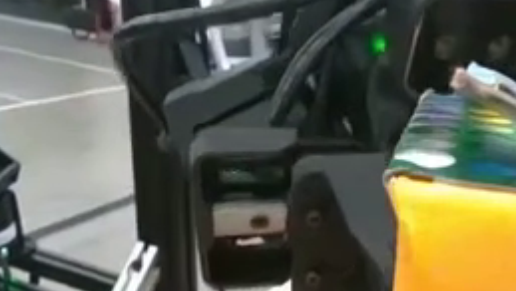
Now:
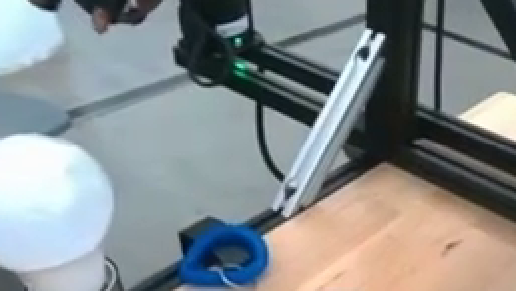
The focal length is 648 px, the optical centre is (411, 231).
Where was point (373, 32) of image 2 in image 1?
[146, 245]
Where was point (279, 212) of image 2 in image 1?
out of view
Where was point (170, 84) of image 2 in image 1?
out of view
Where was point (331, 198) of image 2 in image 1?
out of view
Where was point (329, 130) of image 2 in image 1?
out of view
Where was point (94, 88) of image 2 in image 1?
out of view
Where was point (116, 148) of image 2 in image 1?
out of view
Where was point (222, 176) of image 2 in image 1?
out of view
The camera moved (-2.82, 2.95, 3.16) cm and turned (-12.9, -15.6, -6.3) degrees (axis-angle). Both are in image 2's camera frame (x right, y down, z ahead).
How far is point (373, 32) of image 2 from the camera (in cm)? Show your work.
In image 1: (146, 245)
Lens distortion: small
Corrected for the turn = (146, 245) rotated by (12.9, 15.6, 6.3) degrees = (340, 82)
Parallax in y = 82 − 32 = 50 px
Pixels from centre = 82 − 231 = -149 px
Depth = (focal length × move down − pixels from centre × move ahead) ÷ parallax = (648 × 2.95 − (-149) × 3.16) ÷ 50 = (1911.6 − (-470.84)) ÷ 50 = 2382.44 ÷ 50 = 47.6 cm
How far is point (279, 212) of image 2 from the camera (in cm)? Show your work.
In image 1: out of view, so can't triangulate
Estimated depth ≈ 47.7 cm
